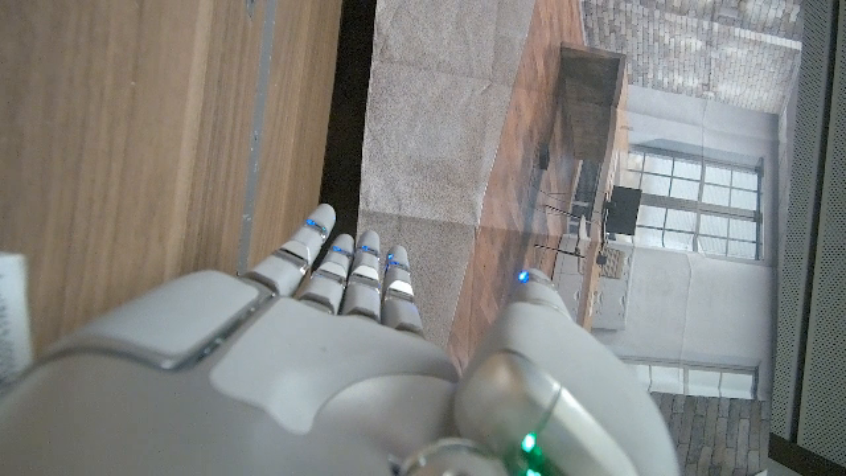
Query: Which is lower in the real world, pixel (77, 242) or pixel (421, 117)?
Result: pixel (77, 242)
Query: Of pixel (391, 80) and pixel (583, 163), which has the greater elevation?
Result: pixel (583, 163)
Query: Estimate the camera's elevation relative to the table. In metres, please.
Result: 0.116
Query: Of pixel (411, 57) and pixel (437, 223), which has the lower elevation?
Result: pixel (411, 57)
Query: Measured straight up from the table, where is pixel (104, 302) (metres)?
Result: 0.000
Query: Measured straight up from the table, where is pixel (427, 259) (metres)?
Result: 0.188
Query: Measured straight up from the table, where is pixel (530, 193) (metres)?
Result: 0.347
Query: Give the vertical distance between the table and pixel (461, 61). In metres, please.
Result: 0.203
